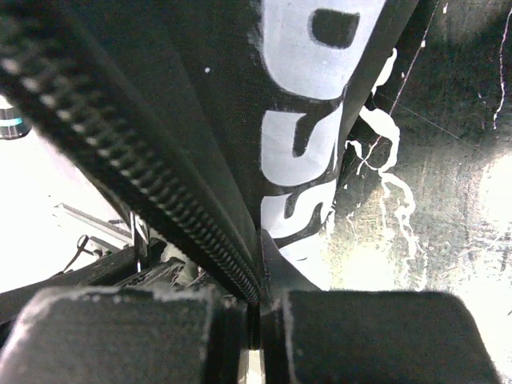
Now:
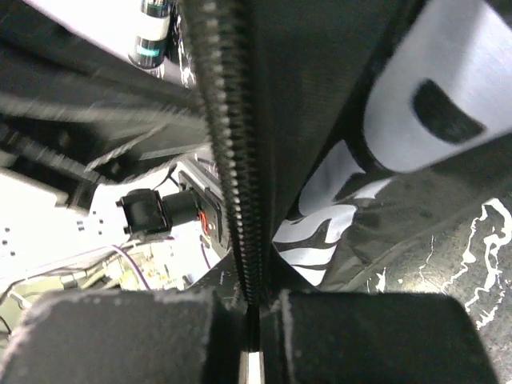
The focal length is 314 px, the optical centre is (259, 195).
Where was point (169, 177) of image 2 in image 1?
[81, 250]
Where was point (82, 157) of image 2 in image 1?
out of view
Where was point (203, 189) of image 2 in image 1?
[122, 248]
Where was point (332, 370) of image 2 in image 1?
on the gripper
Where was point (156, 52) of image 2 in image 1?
[18, 120]
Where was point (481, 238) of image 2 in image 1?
[392, 213]
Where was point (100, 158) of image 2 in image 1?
out of view
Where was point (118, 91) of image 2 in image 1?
out of view
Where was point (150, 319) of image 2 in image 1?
on the gripper
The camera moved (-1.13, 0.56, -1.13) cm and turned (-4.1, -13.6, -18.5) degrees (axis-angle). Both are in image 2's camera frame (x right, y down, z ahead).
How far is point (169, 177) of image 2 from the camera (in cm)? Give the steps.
Match in image 1: (81, 250)
Lens distortion: small
Corrected for the turn = (81, 250) rotated by (4.1, 13.6, 18.5) degrees = (165, 181)
Shift in x = 165 - 169 = -4 px, too small to triangulate
Depth by eye: about 68.8 cm
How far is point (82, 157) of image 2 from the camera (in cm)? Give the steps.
Match in image 1: out of view, so can't triangulate
Depth by eye: about 14.9 cm
